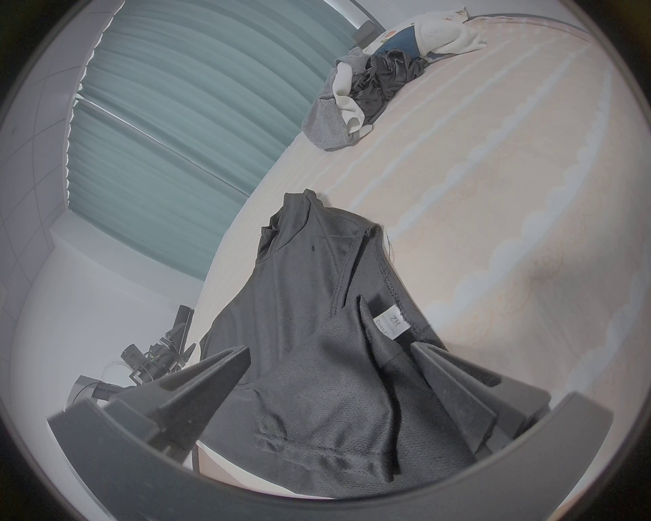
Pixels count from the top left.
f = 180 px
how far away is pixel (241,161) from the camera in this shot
134.4 centimeters
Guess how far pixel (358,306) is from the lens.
12.2 centimeters
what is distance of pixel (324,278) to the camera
17.8 centimeters
